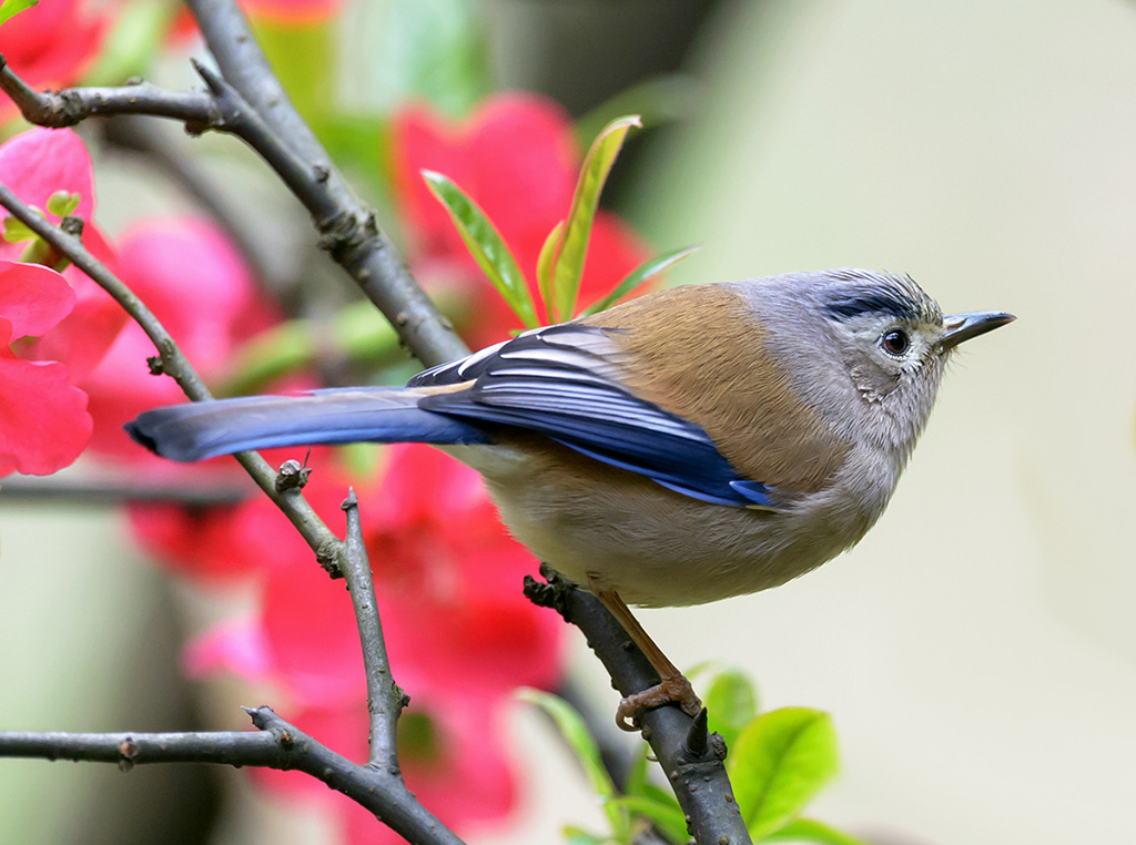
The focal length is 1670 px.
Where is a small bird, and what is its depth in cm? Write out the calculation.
Pixel: (658, 433)
Endpoints: (140, 439), (1012, 317)
Size in the image = √((1012 − 140)² + (439 − 317)²) = 880 px
Physical size ≈ 13.8 cm
Depth = focal length × physical size / size in the image = 1670 × 13.8 / 880 = 26.2 cm
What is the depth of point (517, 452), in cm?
26.1
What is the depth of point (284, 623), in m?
0.27
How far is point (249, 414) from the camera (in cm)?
21.1
